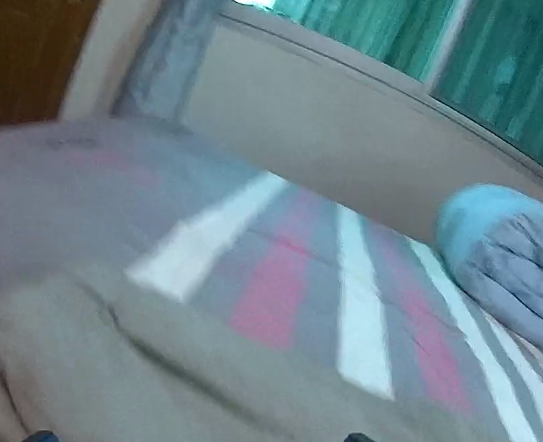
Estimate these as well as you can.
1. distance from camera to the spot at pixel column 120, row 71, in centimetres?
173.1 cm
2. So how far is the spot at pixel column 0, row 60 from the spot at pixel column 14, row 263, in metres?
1.771 m
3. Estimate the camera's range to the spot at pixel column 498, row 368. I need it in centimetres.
61.9 cm
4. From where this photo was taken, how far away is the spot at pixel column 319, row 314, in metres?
0.504 m
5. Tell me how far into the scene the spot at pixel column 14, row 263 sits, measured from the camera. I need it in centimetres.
33.3 cm
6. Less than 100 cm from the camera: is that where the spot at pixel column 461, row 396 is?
yes
